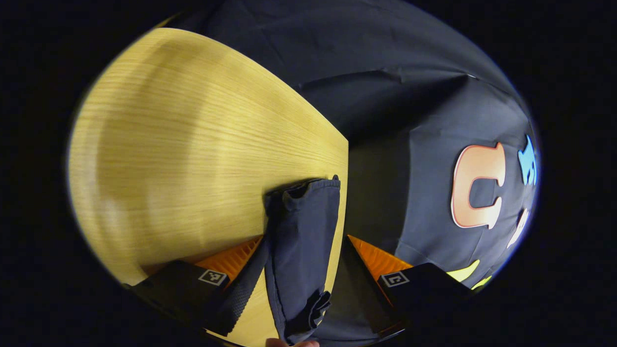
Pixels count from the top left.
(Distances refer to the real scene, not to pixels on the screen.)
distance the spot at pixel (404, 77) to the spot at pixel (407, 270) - 546 millimetres
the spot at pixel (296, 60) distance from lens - 357 millimetres
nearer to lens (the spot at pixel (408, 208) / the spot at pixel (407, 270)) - The spot at pixel (407, 270)
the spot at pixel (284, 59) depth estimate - 352 millimetres
